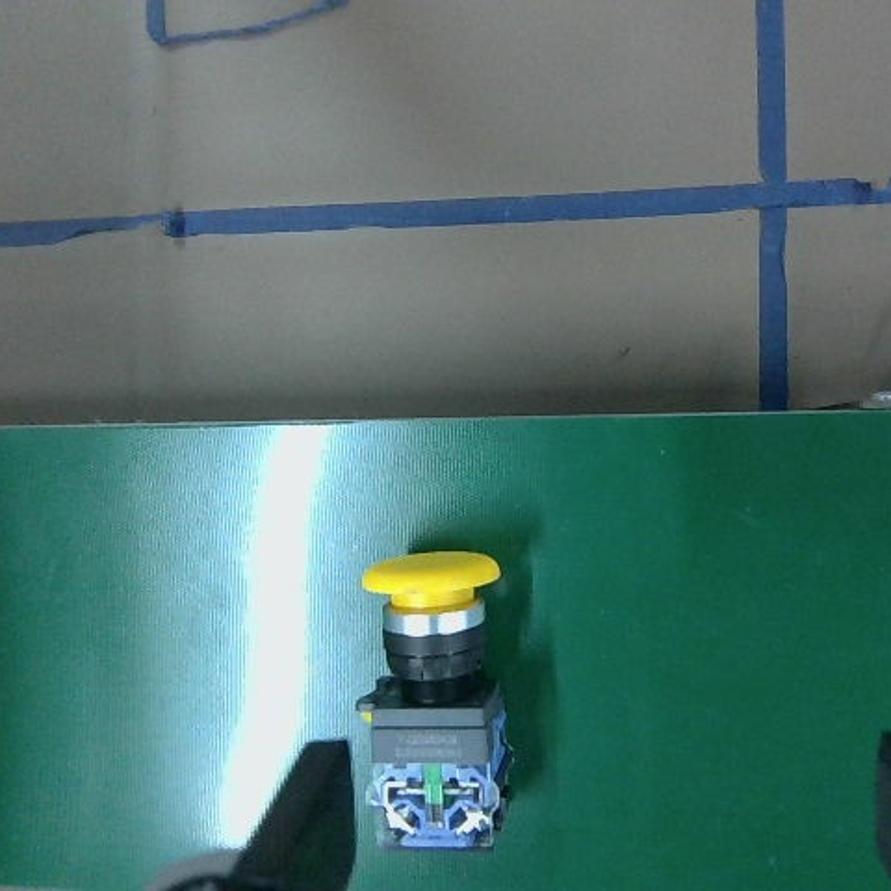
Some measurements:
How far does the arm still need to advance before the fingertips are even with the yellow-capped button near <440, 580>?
7.6 centimeters.
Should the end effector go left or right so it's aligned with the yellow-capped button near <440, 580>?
Left.
